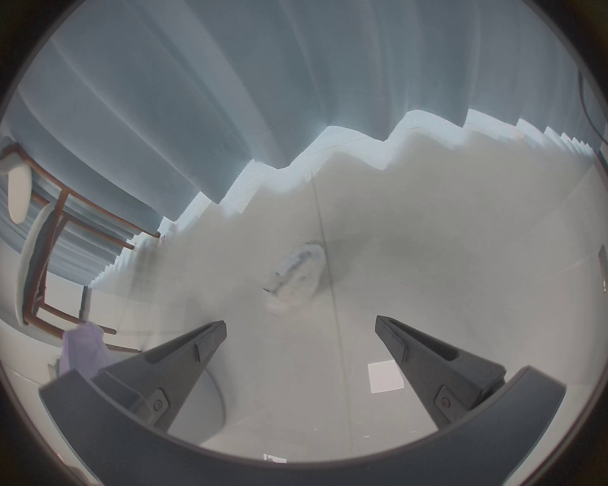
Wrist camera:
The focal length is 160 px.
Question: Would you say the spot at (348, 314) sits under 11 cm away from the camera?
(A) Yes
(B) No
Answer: B

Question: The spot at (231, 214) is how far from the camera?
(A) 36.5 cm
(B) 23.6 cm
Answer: A

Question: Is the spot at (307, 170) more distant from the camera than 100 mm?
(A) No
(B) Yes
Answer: B

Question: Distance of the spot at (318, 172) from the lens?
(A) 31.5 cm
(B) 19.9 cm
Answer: A

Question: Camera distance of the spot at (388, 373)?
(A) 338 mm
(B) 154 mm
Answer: B

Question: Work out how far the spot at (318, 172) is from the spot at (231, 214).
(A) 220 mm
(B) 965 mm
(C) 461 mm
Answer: A

